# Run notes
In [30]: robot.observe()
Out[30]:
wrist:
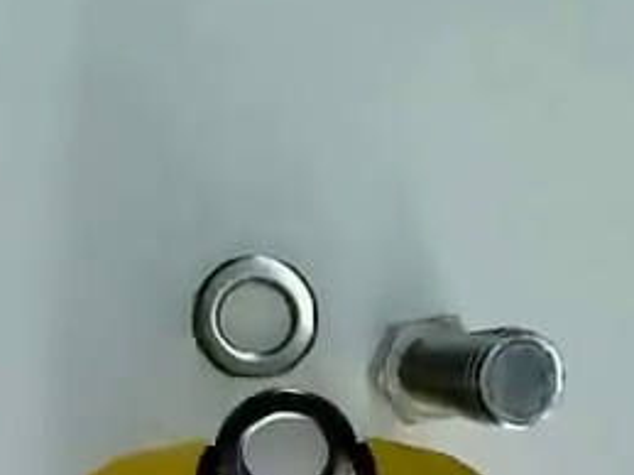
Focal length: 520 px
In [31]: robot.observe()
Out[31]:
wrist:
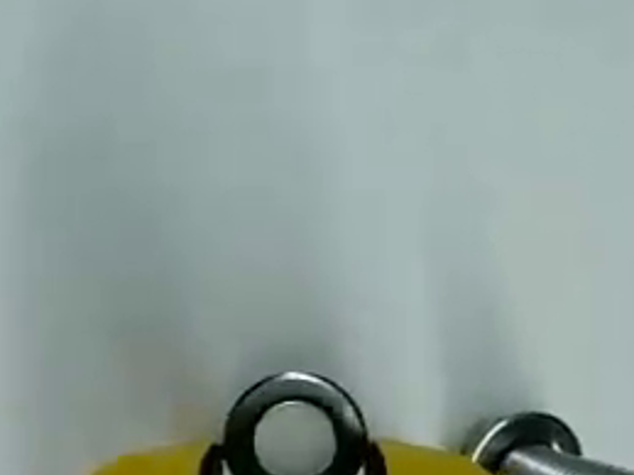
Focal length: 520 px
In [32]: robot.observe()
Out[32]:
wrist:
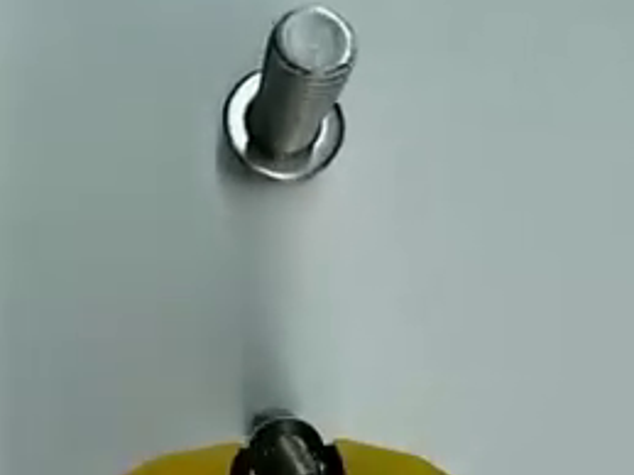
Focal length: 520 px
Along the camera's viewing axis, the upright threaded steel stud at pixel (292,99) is 115 mm out.
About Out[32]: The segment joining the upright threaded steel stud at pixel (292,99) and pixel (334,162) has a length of 57 mm.
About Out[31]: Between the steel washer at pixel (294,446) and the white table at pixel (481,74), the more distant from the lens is the white table.
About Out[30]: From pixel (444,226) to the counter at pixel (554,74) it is 81 mm.
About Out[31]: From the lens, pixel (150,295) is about 131 mm away.
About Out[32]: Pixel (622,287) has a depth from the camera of 188 mm.
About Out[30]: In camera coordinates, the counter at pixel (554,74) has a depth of 180 mm.
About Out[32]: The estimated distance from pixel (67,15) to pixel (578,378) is 235 mm.
